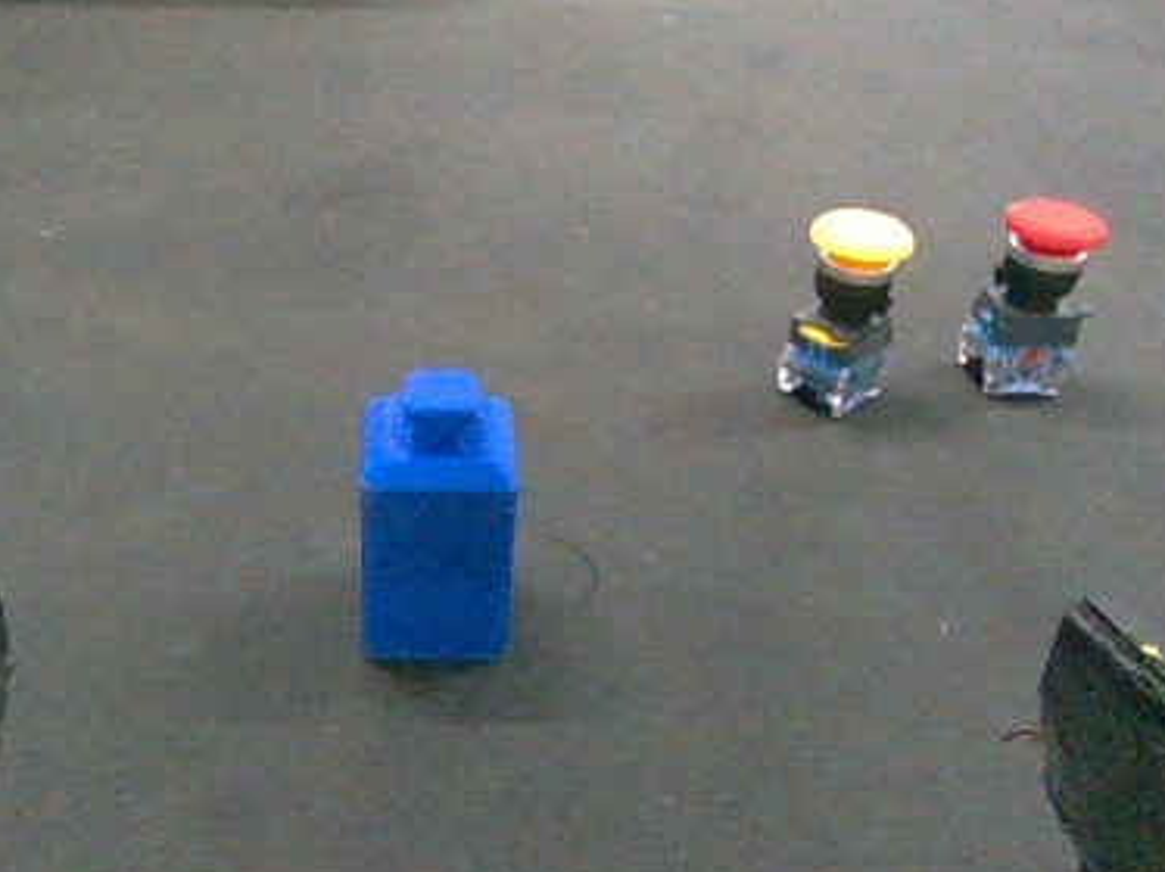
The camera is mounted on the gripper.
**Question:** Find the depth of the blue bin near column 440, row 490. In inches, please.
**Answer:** 14.1 inches

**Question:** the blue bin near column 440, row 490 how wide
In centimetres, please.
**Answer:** 4.4 centimetres

